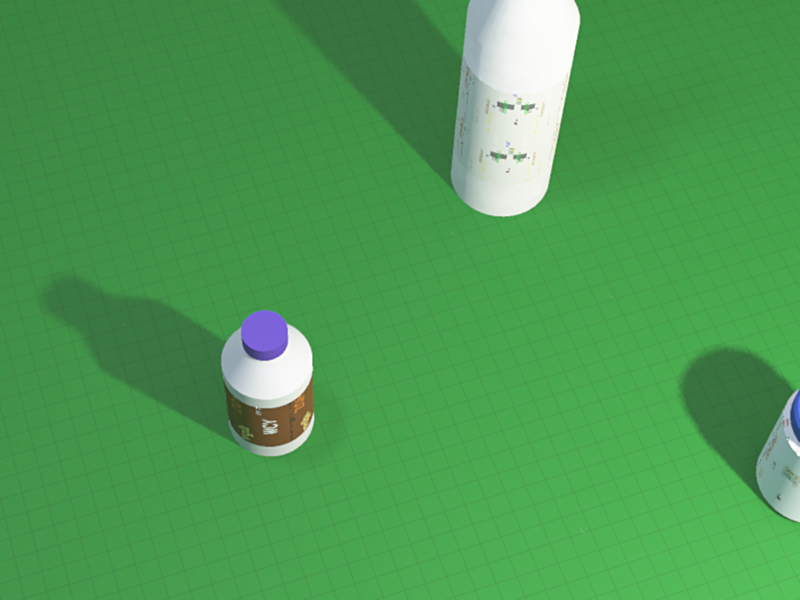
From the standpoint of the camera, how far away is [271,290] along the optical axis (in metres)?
1.19

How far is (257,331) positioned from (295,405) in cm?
6.7

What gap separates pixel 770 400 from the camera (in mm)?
1154

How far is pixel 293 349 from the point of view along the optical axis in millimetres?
1045

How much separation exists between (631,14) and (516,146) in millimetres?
249

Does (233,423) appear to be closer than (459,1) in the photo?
Yes

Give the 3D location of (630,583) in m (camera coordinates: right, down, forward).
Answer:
(0.154, 0.190, 1.079)

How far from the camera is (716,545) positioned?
1095 mm

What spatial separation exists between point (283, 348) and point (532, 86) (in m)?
0.25

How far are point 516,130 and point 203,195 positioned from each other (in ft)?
0.83

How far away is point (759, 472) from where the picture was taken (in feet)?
3.64

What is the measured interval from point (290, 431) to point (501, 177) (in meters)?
0.25

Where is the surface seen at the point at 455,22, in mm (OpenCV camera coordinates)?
(46, -228, 1325)

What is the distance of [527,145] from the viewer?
1.15 meters

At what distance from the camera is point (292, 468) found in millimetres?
1114

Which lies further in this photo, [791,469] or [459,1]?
[459,1]

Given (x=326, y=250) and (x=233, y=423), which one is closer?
(x=233, y=423)

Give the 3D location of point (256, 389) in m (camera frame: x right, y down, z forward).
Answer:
(-0.093, 0.058, 1.042)

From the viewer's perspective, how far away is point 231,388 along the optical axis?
105.4 centimetres

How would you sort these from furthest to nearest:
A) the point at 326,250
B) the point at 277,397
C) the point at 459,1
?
the point at 459,1, the point at 326,250, the point at 277,397

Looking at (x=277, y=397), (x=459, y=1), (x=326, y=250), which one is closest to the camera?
(x=277, y=397)

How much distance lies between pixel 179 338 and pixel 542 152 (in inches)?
11.65

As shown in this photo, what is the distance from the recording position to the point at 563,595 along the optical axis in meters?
1.07
